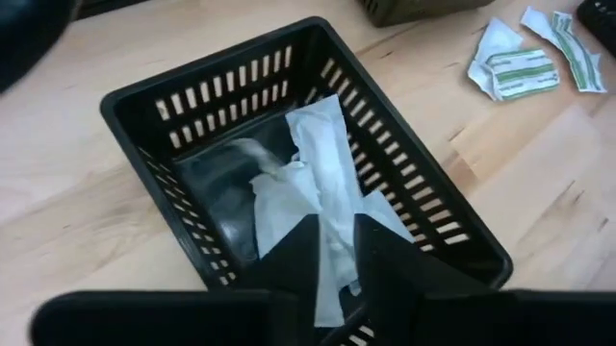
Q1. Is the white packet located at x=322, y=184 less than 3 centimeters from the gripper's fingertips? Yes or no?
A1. No

